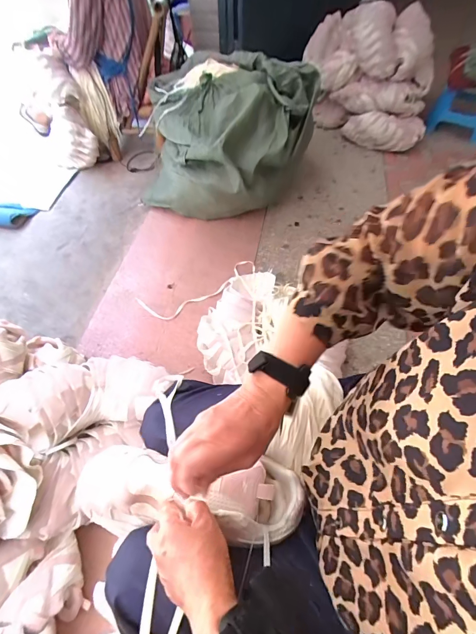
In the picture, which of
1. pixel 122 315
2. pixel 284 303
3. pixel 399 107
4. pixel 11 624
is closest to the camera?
pixel 11 624

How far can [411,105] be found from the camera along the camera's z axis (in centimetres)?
171.6

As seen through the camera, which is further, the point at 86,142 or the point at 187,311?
the point at 86,142

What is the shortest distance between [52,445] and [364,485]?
0.68 m

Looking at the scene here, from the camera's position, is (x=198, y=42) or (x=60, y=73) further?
(x=198, y=42)

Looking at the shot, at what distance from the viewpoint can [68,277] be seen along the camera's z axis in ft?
4.15

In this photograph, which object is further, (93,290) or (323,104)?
(323,104)

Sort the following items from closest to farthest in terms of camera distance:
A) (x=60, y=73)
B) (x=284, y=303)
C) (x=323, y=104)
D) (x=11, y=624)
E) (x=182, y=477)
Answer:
(x=182, y=477) → (x=11, y=624) → (x=284, y=303) → (x=60, y=73) → (x=323, y=104)

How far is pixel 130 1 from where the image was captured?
4.188 feet

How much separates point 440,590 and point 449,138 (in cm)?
241.1

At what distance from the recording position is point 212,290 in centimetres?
119.2

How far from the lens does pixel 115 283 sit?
119.3 centimetres

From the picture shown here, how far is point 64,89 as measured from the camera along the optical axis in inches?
55.30

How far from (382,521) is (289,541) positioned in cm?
17.1

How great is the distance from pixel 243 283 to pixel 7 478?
0.78m

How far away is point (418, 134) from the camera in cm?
184.6

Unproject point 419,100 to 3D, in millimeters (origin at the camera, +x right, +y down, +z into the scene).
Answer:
(975, -1163, 1743)

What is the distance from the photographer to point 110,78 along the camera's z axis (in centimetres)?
142.4

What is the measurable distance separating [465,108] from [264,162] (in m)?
1.54

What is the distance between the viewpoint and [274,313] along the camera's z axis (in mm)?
960

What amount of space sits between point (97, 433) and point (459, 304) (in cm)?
77.8

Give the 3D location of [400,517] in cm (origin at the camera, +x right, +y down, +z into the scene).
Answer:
(12.1, 15.0, 24.2)

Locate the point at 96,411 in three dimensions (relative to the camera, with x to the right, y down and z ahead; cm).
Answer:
(-32.2, 21.4, 73.8)
